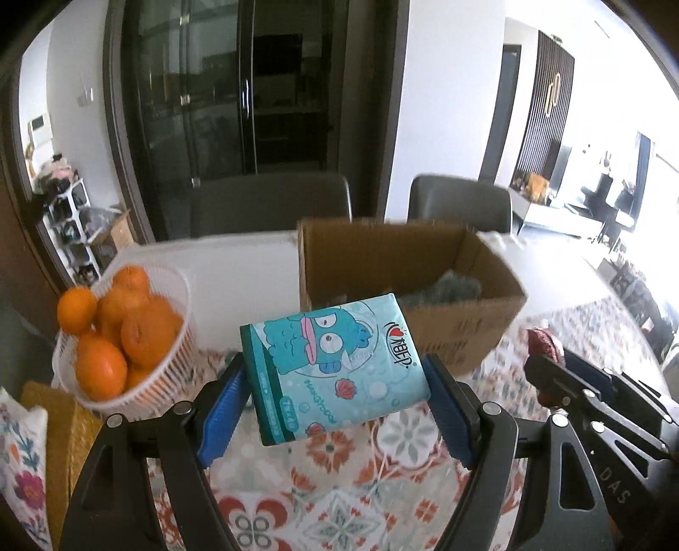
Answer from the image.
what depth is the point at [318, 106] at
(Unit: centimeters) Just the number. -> 228.0
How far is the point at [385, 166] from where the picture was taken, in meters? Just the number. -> 1.282
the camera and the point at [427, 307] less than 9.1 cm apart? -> no
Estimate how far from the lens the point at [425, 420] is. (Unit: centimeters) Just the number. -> 28.0
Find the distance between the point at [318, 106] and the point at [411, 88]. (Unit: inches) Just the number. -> 66.7
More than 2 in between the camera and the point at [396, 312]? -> yes
